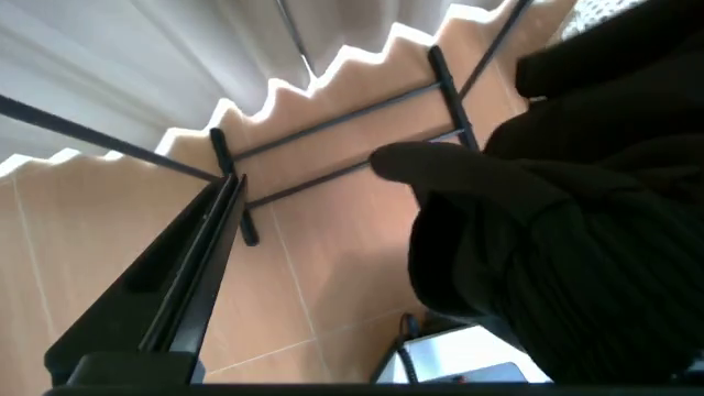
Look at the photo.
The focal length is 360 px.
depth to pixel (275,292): 113.3 centimeters
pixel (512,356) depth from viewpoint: 82.5 centimeters
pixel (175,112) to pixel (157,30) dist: 38.2 centimeters
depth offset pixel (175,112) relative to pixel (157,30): 34.8 centimeters
